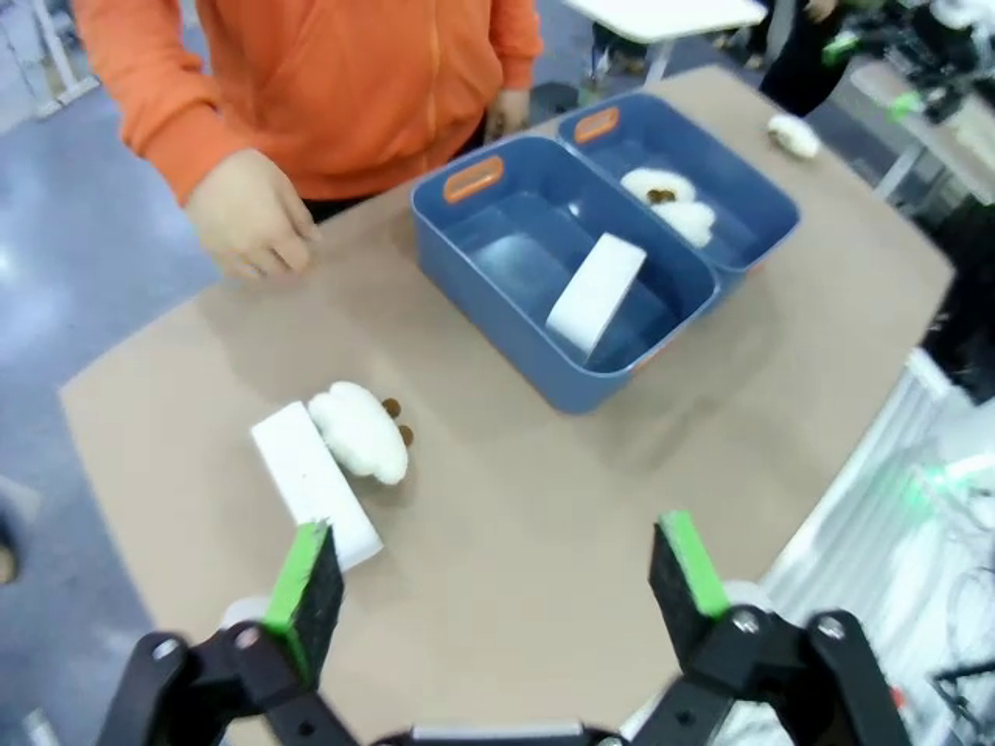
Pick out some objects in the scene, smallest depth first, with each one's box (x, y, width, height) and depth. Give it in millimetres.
white rectangular block: [252, 401, 130, 171], 408 mm
white plush toy: [308, 381, 101, 104], 454 mm
white rectangular block: [547, 233, 98, 123], 493 mm
white plush toy: [653, 202, 62, 47], 601 mm
blue plastic bin: [412, 135, 305, 278], 634 mm
blue plastic bin: [558, 93, 241, 202], 715 mm
white plush toy: [768, 113, 53, 47], 787 mm

